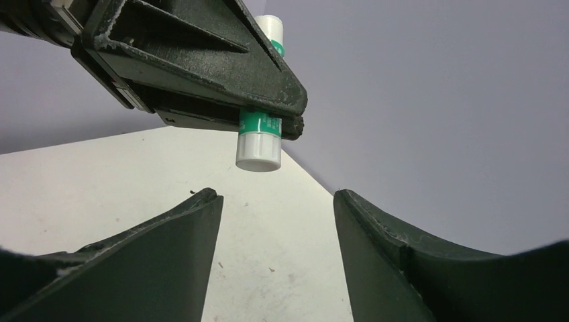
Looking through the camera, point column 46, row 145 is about 23.5 inches away.
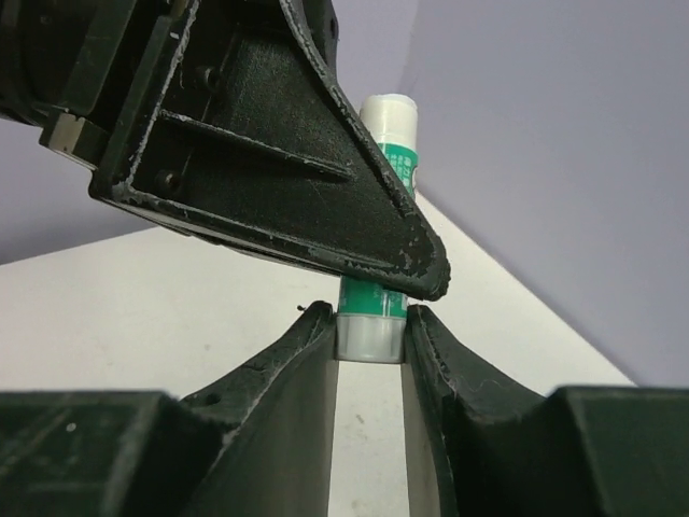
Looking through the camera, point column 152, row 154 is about 4.6 inches away.
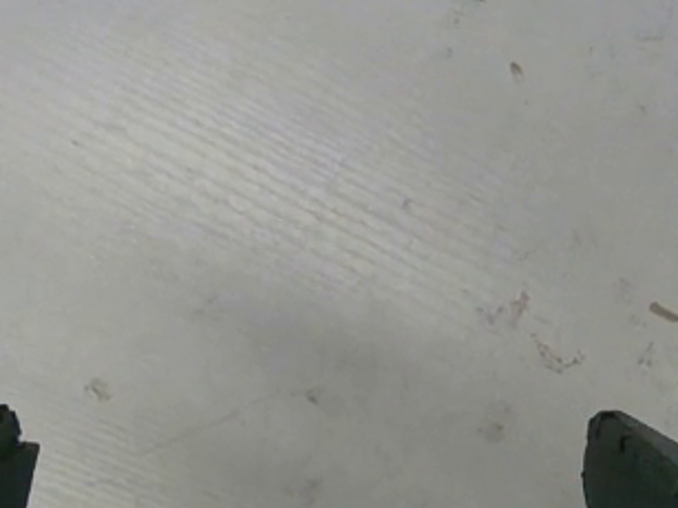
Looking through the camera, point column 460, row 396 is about 12.8 inches away.
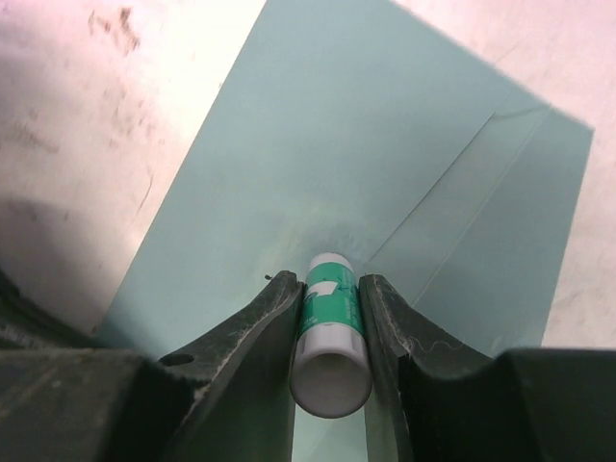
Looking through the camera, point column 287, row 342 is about 4.1 inches away.
